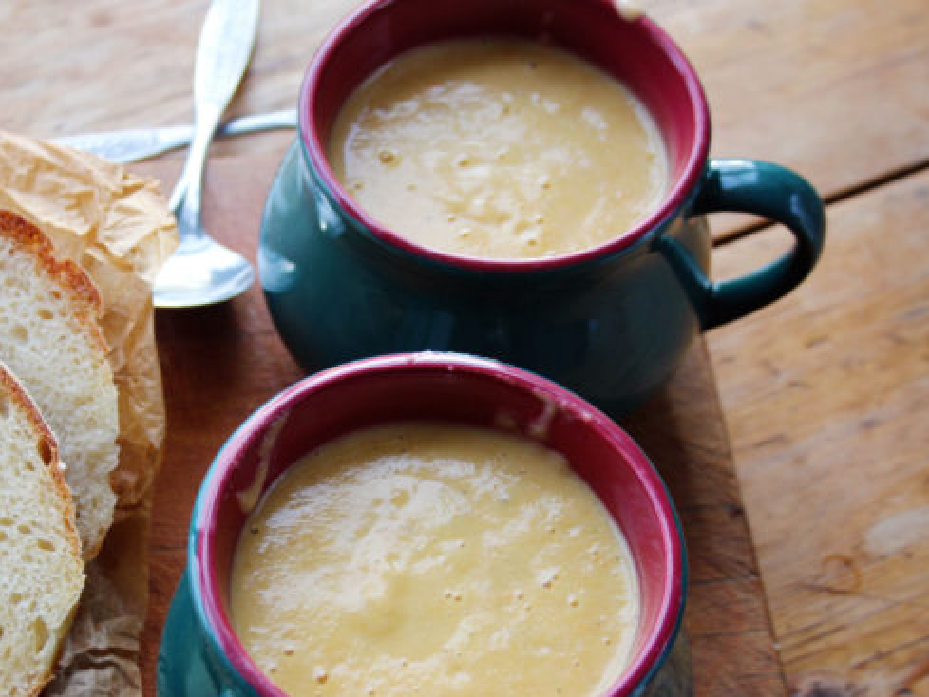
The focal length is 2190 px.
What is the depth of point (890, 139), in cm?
67.6
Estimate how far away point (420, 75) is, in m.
0.591
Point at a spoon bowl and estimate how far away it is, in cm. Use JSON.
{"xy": [202, 274], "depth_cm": 61.8}
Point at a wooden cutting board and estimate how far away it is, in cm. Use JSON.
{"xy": [679, 443], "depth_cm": 60.4}
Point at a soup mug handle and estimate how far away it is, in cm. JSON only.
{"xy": [751, 200], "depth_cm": 55.4}
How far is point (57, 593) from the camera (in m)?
0.554
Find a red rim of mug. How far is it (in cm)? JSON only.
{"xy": [527, 388], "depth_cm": 50.3}
